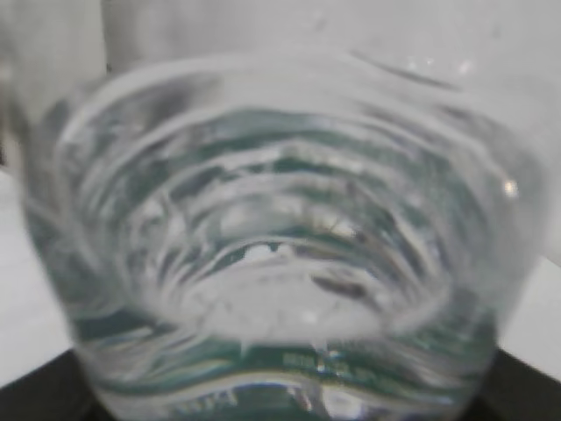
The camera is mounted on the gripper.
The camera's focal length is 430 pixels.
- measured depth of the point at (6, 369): 33.5 centimeters
